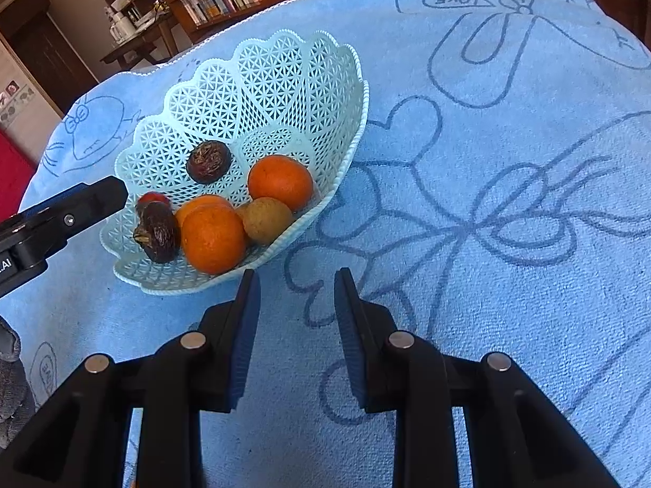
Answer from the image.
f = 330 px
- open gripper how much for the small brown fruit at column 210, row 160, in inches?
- about 1.5 inches
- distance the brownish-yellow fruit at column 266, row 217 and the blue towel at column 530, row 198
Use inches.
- about 5.7 inches
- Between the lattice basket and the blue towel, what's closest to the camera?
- the blue towel
